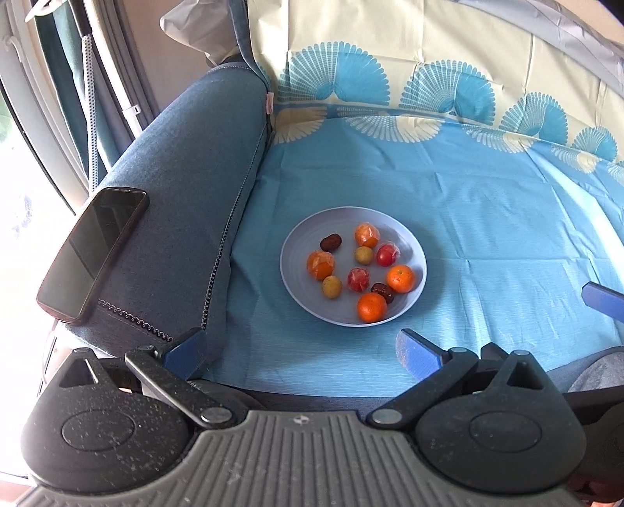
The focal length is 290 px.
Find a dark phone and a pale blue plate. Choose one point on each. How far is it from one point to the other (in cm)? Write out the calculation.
Dark phone: pixel (70, 284), depth ≈ 21.0 cm
Pale blue plate: pixel (304, 238), depth ≈ 41.9 cm
Gap across the image ≈ 23.0 cm
Depth gap = 41.9 − 21.0 = 20.9 cm
Straight-line distance = √(gap across the image² + depth gap²) = √(23.0² + 20.9²) = 31.1 cm
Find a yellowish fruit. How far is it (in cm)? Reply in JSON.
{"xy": [332, 286], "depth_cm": 36.4}
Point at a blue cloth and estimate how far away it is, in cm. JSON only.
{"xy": [512, 233], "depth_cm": 42.2}
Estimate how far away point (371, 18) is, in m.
0.47
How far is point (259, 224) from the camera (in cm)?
47.0
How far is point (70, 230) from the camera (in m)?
0.24
